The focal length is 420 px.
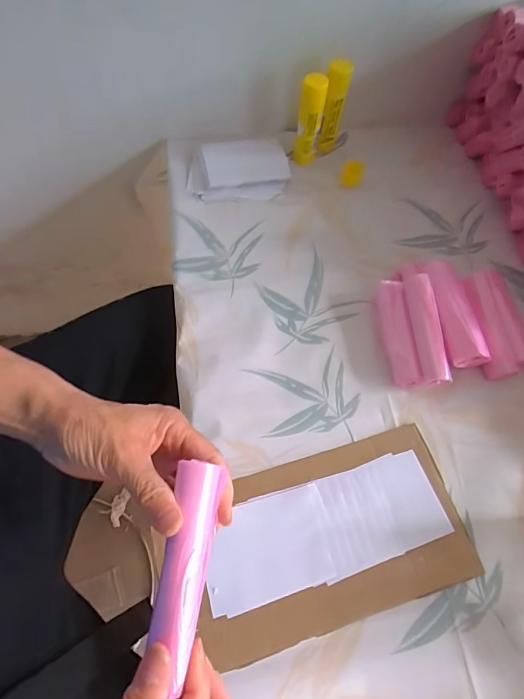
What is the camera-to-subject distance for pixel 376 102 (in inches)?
23.74

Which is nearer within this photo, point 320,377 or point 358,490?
point 358,490

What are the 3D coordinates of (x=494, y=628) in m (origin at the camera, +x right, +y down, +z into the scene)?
(0.193, 0.232, 0.353)

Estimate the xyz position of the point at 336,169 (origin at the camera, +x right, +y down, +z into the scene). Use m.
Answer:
(0.100, -0.240, 0.566)

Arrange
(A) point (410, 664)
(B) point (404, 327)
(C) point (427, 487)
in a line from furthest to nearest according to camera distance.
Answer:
1. (B) point (404, 327)
2. (C) point (427, 487)
3. (A) point (410, 664)

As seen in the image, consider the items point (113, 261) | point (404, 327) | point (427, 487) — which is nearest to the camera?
point (427, 487)

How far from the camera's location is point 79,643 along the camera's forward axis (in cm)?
35.4

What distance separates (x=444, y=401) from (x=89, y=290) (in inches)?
25.53

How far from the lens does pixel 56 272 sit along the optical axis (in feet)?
2.49

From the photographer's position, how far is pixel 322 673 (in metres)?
0.34

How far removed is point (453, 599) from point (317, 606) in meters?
0.12

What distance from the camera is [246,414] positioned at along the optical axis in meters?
0.42

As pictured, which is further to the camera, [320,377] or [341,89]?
[341,89]

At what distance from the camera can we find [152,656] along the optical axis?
218 mm

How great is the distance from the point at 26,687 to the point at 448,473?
391 millimetres

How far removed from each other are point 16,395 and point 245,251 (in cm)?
32.1

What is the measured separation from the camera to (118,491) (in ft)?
2.76

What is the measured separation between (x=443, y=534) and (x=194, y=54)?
0.56 m

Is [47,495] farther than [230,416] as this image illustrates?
No

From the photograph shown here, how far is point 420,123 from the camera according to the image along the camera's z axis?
0.62 m

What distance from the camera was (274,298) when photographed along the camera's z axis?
48.9 centimetres

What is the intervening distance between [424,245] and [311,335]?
195 mm

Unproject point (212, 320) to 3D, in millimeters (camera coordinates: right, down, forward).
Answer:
(-56, -32, 475)
